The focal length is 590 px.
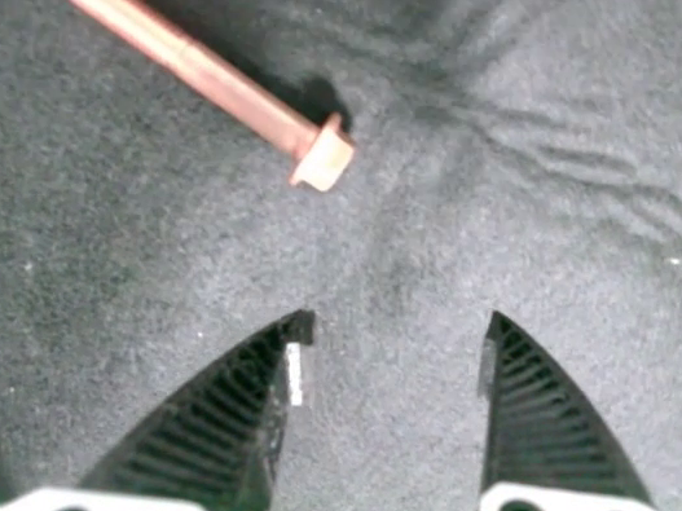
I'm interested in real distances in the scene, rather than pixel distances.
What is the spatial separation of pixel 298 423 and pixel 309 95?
0.117 metres

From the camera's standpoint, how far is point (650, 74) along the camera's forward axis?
145mm

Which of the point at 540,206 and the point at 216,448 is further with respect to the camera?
the point at 540,206

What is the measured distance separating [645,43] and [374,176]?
2.89 inches

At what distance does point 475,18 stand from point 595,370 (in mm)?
120

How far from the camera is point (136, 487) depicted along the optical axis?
3.27 inches

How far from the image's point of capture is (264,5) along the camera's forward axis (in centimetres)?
14.0

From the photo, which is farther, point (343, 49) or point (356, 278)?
point (356, 278)

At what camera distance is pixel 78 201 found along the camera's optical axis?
16.6 centimetres

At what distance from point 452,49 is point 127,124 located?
8.6cm

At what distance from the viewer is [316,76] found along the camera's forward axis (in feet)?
0.486

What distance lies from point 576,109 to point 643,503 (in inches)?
4.02

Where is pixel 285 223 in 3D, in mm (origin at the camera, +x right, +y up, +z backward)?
(-16, 9, -169)

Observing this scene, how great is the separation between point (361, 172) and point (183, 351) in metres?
0.086

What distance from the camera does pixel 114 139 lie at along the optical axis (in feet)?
0.514

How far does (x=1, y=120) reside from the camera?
15.6 centimetres

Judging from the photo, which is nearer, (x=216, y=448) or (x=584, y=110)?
(x=216, y=448)

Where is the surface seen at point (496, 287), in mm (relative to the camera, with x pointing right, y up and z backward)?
(47, -10, -179)

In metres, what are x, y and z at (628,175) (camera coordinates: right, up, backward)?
(0.078, 0.022, -0.160)

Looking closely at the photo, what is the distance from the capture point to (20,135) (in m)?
0.157

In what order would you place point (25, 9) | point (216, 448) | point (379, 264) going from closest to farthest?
point (216, 448) < point (25, 9) < point (379, 264)

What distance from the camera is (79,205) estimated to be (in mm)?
167

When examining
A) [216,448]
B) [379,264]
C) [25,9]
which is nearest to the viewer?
[216,448]
